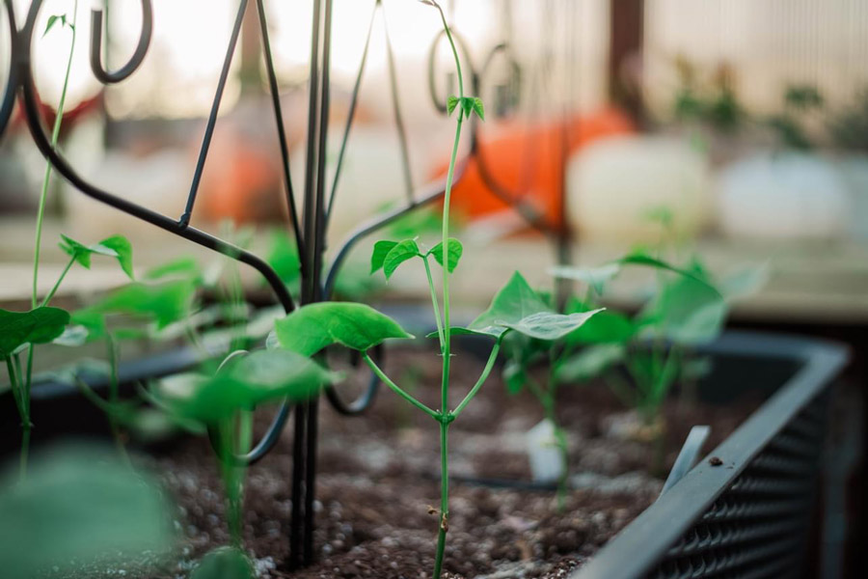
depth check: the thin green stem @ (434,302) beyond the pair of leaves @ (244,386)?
Yep
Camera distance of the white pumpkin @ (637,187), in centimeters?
Roughly 181.4 cm
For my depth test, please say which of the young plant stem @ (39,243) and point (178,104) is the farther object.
Point (178,104)
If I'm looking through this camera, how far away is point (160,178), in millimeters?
Roughly 2124 mm
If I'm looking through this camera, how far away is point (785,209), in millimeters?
Roughly 1870 mm
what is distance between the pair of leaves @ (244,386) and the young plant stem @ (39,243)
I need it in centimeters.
Roughly 28.1 cm
